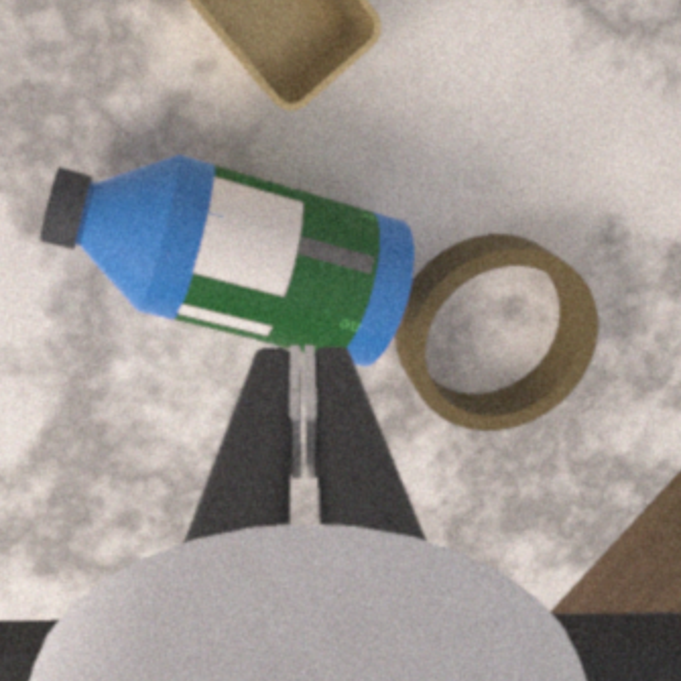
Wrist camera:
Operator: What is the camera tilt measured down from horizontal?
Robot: 64 degrees
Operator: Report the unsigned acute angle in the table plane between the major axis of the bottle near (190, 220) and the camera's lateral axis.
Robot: 20 degrees
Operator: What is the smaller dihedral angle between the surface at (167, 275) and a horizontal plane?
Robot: 11 degrees
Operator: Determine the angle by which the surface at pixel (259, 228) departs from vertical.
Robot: 53 degrees
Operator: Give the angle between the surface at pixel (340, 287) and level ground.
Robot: 12 degrees
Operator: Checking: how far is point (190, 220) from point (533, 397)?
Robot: 20.0 centimeters
